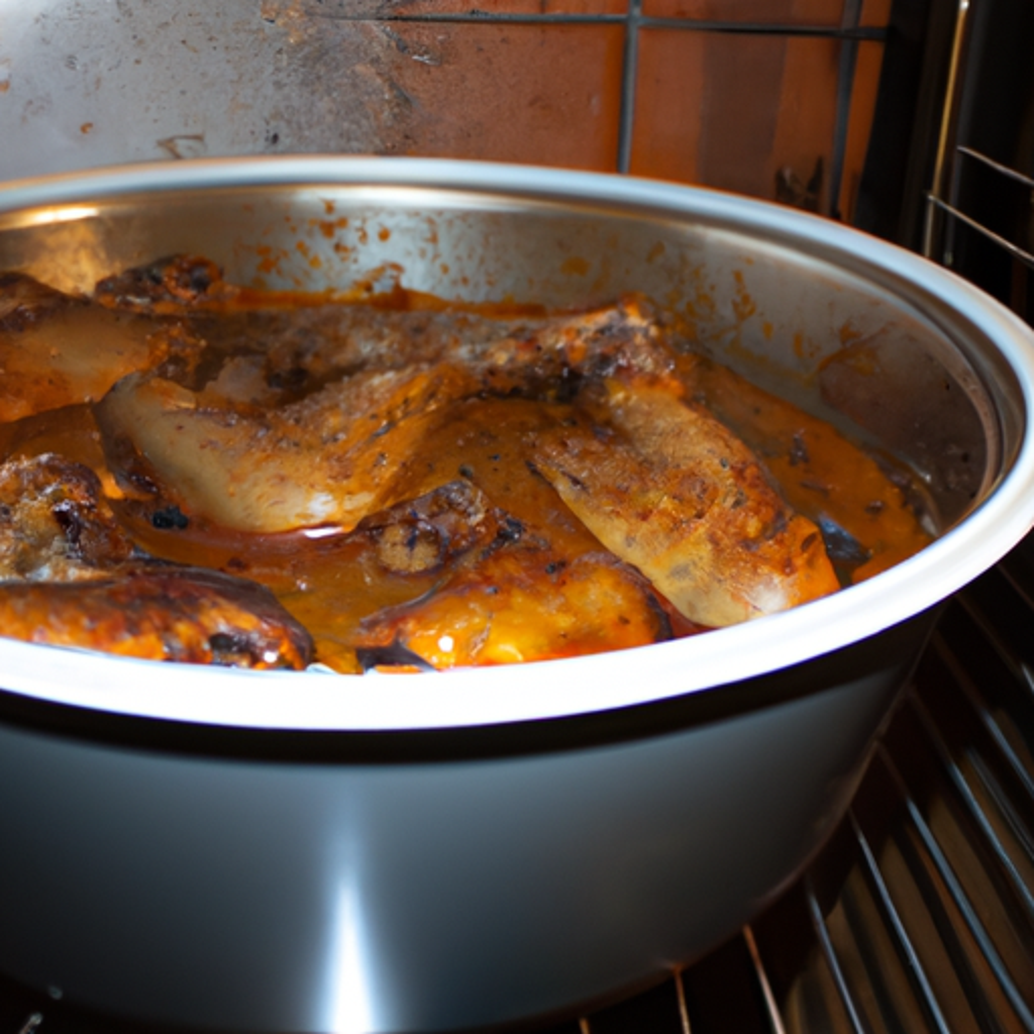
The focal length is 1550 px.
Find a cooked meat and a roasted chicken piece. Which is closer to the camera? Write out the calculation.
Cooked meat: at (431, 342), depth ~ 47.2 cm
Roasted chicken piece: at (275, 447), depth ~ 40.8 cm
Comparison: 40.8 < 47.2
Answer: roasted chicken piece
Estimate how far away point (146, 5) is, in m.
0.464
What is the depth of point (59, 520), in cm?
35.7
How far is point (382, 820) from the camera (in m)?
0.296
